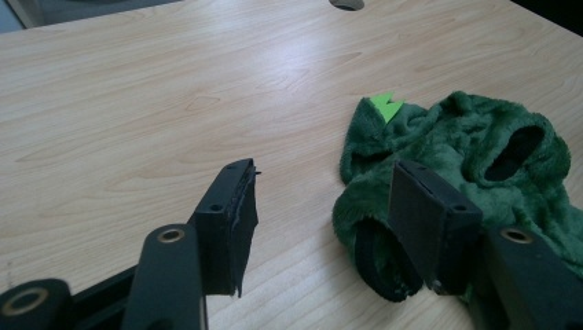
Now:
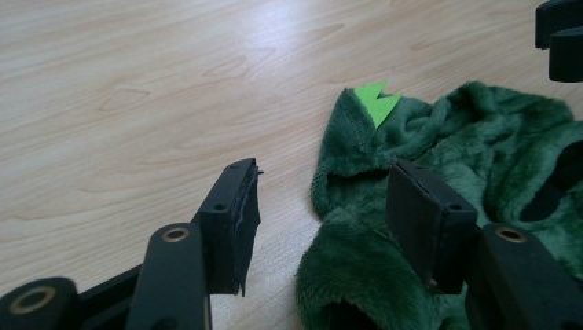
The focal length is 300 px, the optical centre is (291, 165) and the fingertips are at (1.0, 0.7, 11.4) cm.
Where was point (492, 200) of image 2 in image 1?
[466, 166]
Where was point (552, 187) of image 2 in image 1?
[510, 160]
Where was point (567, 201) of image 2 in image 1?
[522, 171]
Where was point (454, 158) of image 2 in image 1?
[441, 140]
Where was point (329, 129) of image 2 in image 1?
[351, 125]
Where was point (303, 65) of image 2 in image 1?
[330, 82]
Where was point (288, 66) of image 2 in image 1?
[319, 82]
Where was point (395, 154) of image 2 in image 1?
[400, 141]
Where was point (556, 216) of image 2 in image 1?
[513, 179]
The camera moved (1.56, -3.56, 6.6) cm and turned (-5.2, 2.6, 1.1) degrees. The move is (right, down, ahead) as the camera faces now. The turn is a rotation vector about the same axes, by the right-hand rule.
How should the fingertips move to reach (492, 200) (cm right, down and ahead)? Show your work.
Same point in image 1: (466, 166)
Lens distortion: small
With the camera's turn undone = (466, 166) rotated by (5.2, -2.6, -1.1) degrees = (449, 136)
Disparity in y = 136 - 200 = -64 px
Pixels from centre = 136 - 165 = -29 px
Depth = (focal length × move down - pixels from centre × move ahead) / disparity = (300 × (-3.56) - (-29) × 6.6) / (-64) = (-1068 - (-191.4)) / (-64) = -876.6 / (-64) = 13.7 cm
Right of the camera = (x - centre x) × depth / focal length = (492 - 291) × 13.7 / 300 = 9.2 cm
Down from the camera = (y - centre y) × depth / focal length = (200 - 165) × 13.7 / 300 = 1.6 cm
Offset = (right, down, depth) - fingertips = (9.2, 1.6, 13.7) - (1.0, 0.7, 11.4) = (8.2, 0.9, 2.3) cm
Between the fingers? no
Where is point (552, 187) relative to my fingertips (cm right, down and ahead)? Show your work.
Same point in image 1: (510, 160)
Lens distortion: small
With the camera's turn undone = (510, 160) rotated by (5.2, -2.6, -1.1) degrees = (491, 129)
Disparity in x = 491 - 552 = -61 px
Pixels from centre = 491 - 291 = 200 px
Depth = (focal length × move right - pixels from centre × move ahead) / disparity = (300 × 1.56 - 200 × 6.6) / (-61) = (468 - 1320) / (-61) = -852 / (-61) = 14.0 cm
Right of the camera = (x - centre x) × depth / focal length = (552 - 291) × 14.0 / 300 = 12.2 cm
Down from the camera = (y - centre y) × depth / focal length = (187 - 165) × 14.0 / 300 = 1.0 cm
Offset = (right, down, depth) - fingertips = (12.2, 1.0, 14.0) - (1.0, 0.7, 11.4) = (11.2, 0.3, 2.6) cm
Between the fingers? no
